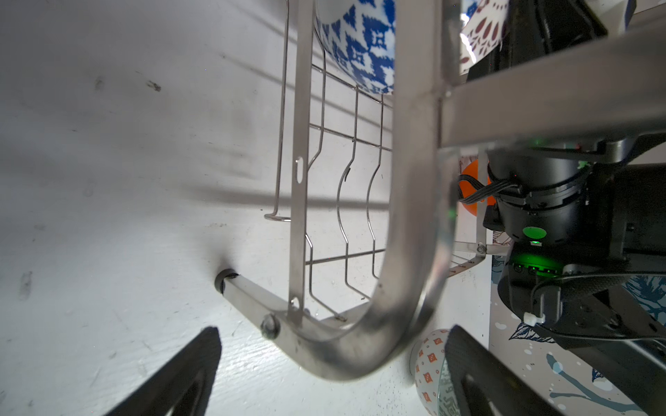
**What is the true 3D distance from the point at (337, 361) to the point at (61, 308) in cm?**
14.4cm

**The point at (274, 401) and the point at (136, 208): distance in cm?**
17.7cm

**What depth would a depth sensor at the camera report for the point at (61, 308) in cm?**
11.4cm

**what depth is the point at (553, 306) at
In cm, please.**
19.0cm

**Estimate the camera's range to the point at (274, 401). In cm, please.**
19.6cm

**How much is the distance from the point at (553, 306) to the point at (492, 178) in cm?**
11.0cm

